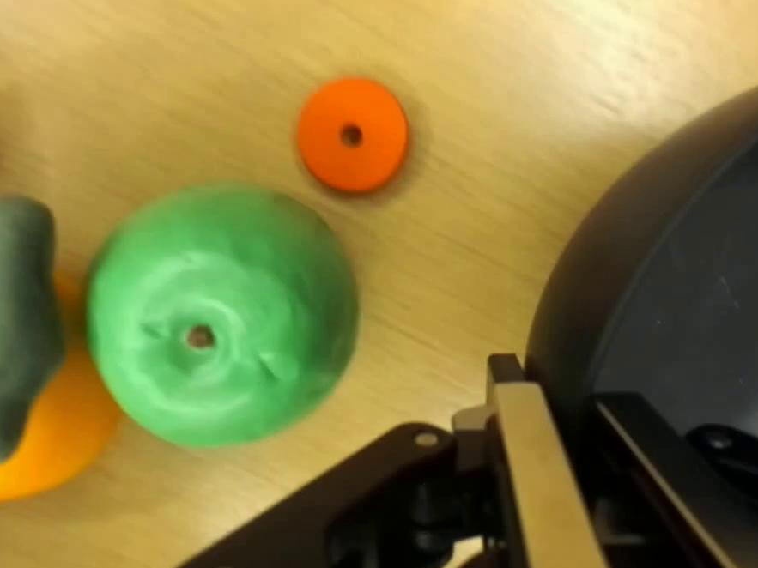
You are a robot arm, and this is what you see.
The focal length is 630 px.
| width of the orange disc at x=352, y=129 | 1.4 inches |
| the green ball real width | 2.8 inches |
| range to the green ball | 6.2 inches |
